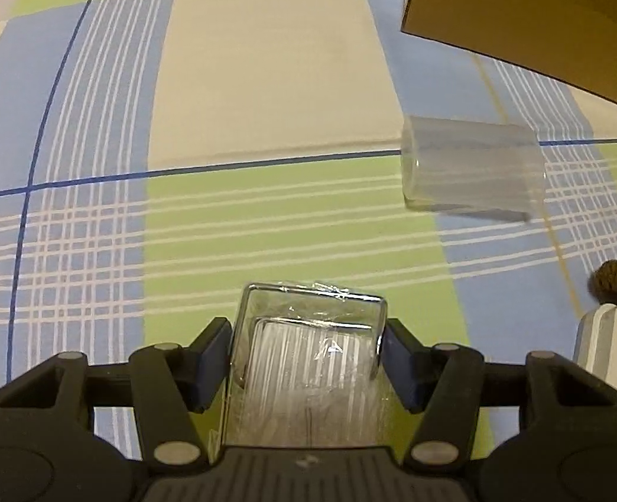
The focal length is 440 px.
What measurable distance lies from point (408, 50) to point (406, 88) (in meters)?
0.04

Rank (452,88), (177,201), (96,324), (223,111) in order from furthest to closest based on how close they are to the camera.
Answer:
(452,88)
(223,111)
(177,201)
(96,324)

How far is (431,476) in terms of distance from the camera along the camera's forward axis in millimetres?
59

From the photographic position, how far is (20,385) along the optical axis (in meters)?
0.08

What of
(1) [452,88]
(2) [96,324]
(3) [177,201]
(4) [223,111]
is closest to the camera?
(2) [96,324]

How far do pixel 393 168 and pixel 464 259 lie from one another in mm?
62

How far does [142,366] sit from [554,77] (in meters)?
0.33

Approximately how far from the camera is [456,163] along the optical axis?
0.21m

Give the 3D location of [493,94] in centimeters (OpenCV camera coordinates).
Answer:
(12.4, -10.2, 26.2)

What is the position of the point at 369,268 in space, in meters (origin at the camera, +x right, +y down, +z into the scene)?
(0.029, 0.009, 0.209)

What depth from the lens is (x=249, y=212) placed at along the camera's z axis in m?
0.22

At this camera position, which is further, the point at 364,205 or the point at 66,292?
the point at 364,205

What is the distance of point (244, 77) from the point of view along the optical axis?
0.25m

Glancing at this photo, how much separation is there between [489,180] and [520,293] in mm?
61

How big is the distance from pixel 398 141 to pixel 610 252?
149mm

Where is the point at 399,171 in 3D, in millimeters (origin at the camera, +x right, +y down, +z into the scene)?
(49, -43, 232)

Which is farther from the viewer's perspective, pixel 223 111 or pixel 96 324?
pixel 223 111

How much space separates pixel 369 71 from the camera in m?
0.26

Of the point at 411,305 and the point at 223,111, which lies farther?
the point at 223,111

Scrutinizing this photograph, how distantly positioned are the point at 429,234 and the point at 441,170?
33 millimetres

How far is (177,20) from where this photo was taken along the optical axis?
269mm

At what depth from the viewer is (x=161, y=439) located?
6.6cm

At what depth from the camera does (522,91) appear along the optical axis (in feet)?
0.88
